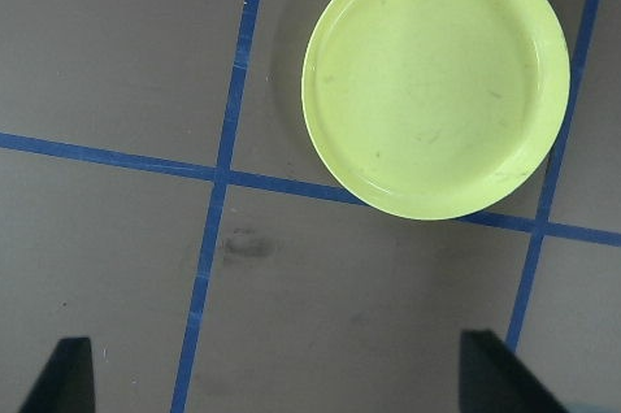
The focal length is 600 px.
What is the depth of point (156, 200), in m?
0.419
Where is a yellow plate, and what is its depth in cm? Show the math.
Location: (435, 83)
Edges: (318, 23), (553, 141)
Apparent size = sqrt((553 - 318)^2 + (141 - 23)^2) = 263 px
Physical size ≈ 18.5 cm
Depth = focal length * physical size / apparent size = 600 * 18.5 / 263 = 42.2 cm
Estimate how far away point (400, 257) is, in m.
0.436
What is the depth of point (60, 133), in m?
0.409
